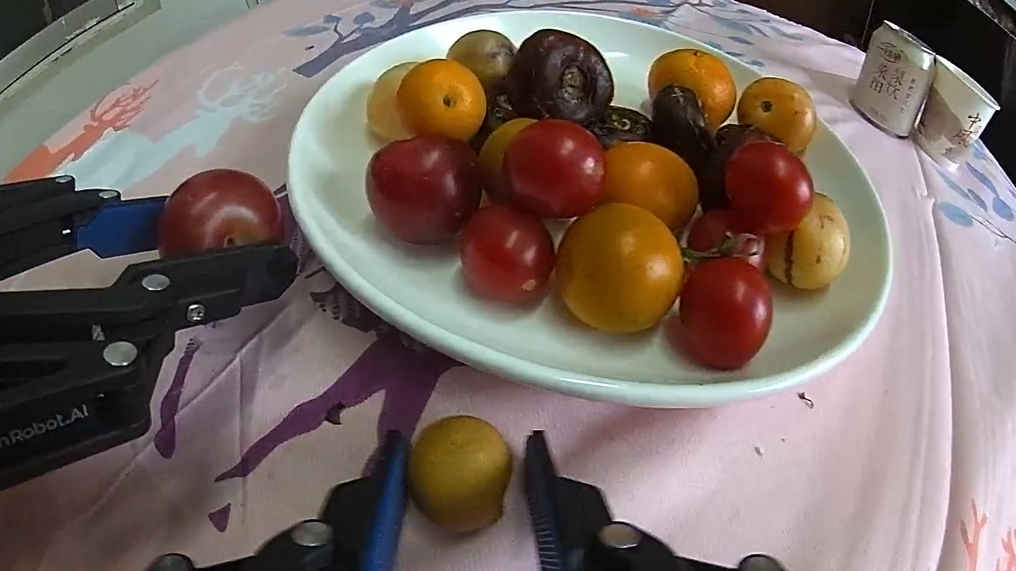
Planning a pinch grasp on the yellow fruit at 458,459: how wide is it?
2.5 cm

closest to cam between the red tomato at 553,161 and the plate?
the red tomato

